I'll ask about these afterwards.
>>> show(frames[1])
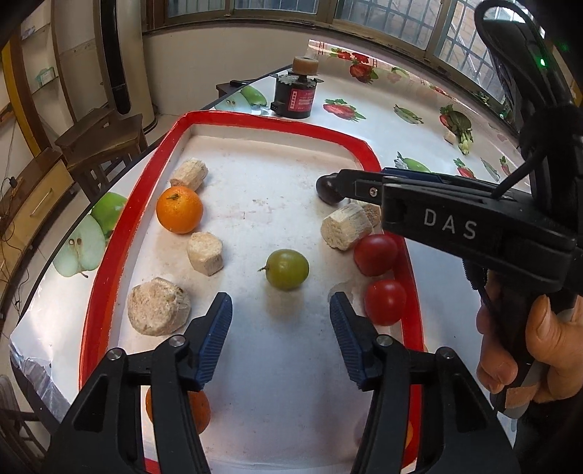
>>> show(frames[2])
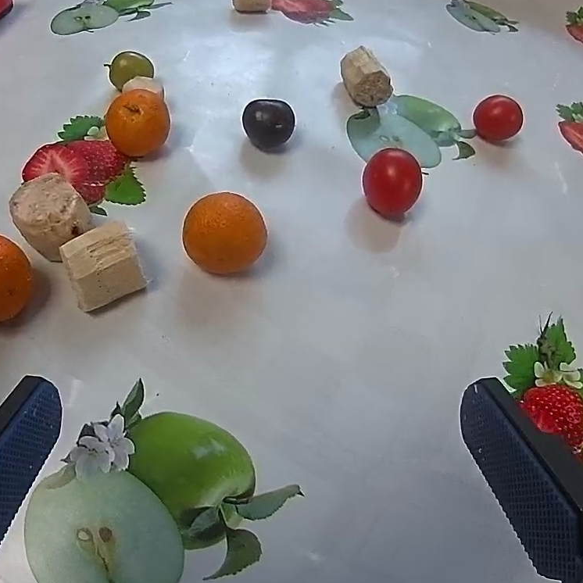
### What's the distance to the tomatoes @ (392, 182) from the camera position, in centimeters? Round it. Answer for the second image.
about 22 centimetres

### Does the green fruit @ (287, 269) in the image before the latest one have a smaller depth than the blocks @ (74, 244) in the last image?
yes

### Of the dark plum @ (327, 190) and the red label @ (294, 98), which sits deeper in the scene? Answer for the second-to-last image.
the red label

